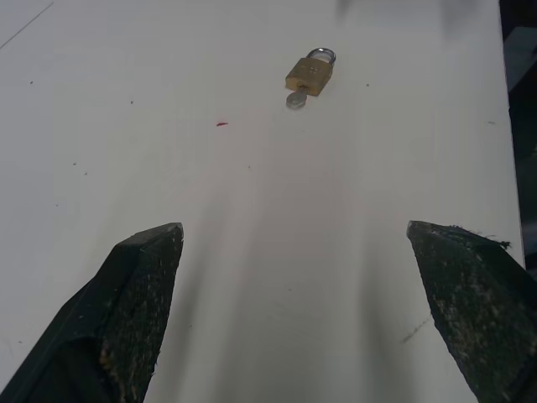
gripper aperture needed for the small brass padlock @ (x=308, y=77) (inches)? 1.0 inches
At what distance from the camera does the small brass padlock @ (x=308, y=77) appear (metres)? 0.208 metres
